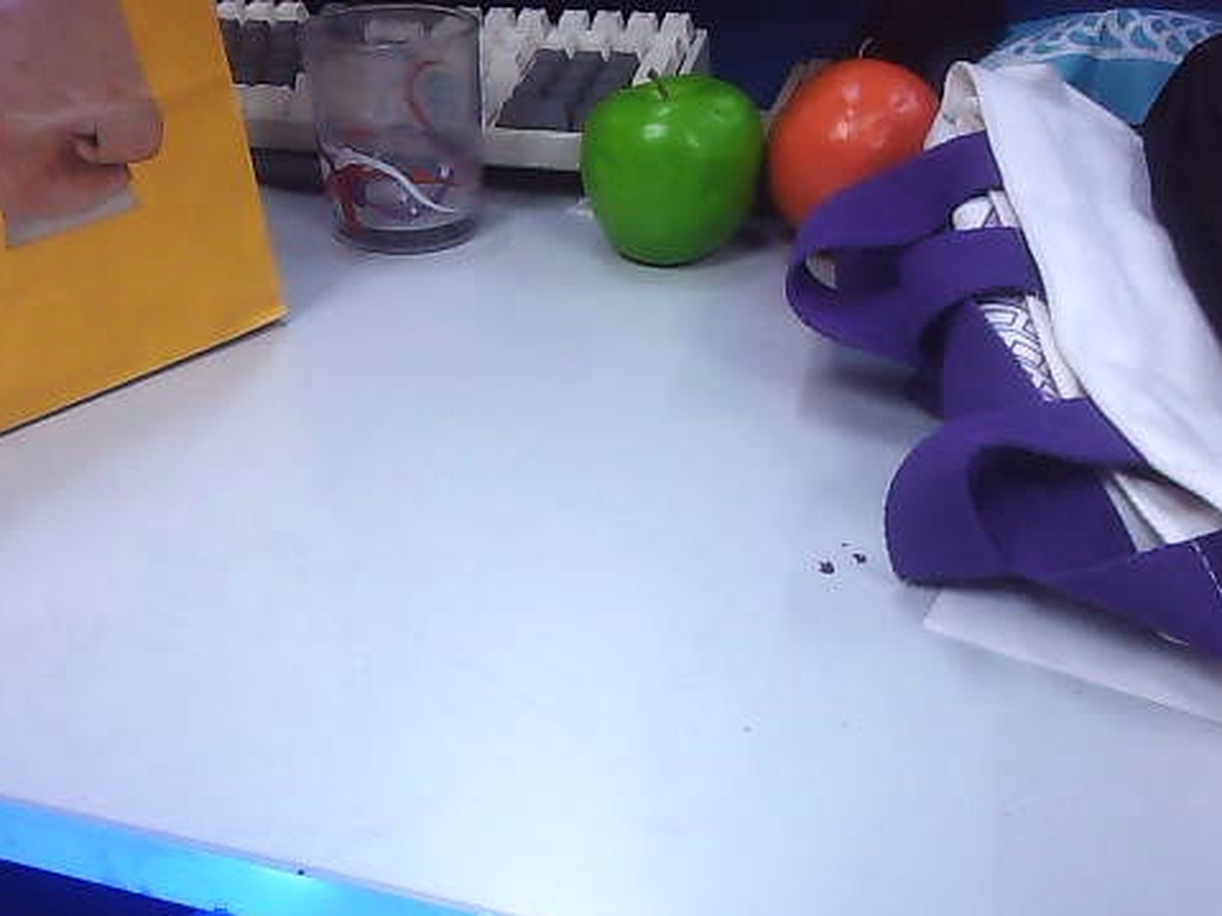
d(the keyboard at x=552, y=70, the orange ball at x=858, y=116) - 19.9 centimetres
